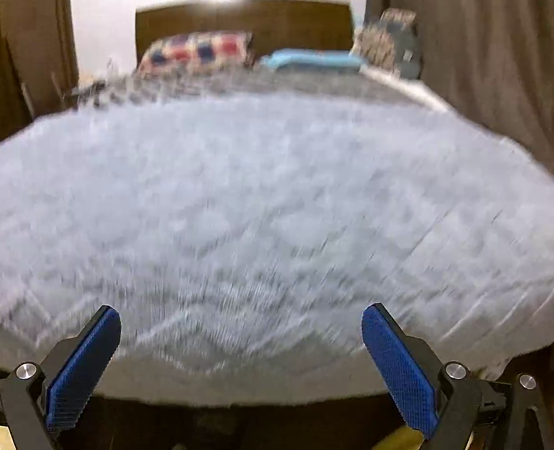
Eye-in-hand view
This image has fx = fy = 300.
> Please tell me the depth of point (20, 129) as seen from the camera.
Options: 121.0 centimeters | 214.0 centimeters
121.0 centimeters
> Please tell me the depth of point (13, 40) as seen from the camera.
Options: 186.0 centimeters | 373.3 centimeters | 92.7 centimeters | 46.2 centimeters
92.7 centimeters
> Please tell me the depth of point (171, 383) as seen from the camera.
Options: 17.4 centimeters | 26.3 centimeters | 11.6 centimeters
26.3 centimeters
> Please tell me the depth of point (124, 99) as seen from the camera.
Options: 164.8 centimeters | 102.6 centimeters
102.6 centimeters
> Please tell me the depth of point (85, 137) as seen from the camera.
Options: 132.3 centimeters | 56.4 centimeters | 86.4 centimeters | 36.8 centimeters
56.4 centimeters
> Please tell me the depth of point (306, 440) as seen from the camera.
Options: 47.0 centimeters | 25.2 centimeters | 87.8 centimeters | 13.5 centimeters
47.0 centimeters
